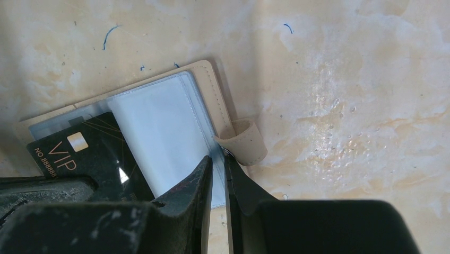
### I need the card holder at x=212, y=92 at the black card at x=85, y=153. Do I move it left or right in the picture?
Left.

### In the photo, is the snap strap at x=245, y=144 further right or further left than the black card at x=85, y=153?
Right.

